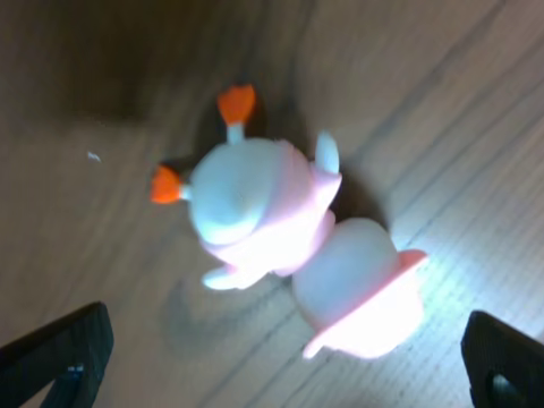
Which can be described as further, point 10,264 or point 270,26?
point 10,264

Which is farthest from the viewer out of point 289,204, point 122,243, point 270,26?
point 122,243

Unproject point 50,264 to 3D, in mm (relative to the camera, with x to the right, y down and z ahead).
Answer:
(-106, 29, 178)

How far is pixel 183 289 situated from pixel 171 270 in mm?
12

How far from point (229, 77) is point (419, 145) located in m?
0.090

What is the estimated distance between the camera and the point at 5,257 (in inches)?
6.95

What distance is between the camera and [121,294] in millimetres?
183

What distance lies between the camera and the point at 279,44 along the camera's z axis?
153 mm

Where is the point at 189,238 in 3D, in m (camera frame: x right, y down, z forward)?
(-0.039, 0.016, 0.176)

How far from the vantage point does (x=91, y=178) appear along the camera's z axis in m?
0.167

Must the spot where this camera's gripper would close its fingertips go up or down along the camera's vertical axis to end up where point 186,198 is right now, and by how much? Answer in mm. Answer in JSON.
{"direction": "up", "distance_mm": 37}

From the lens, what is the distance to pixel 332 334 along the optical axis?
0.447 feet

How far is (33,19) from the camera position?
0.487ft

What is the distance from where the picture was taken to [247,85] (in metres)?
0.157

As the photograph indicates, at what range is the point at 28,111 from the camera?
15.8 cm

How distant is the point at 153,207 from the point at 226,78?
67 mm

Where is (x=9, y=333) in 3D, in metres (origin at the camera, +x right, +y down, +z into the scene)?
(-0.132, 0.065, 0.188)

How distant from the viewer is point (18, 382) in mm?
66

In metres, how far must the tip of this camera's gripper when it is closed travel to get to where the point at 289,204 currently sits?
0.049

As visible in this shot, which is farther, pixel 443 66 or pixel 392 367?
pixel 392 367

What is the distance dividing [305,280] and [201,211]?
4.9cm

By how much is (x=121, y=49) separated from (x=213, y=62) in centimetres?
3.8

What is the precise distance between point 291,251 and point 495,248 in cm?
11.3

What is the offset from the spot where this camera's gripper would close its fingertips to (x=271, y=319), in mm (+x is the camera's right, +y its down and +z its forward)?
(-3, 24, 94)

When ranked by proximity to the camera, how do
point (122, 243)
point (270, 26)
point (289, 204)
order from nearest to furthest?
point (289, 204), point (270, 26), point (122, 243)

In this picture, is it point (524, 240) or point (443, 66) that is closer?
point (443, 66)

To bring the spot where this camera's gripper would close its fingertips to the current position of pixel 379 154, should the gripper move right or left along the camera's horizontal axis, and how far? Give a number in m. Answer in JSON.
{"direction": "right", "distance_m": 0.046}
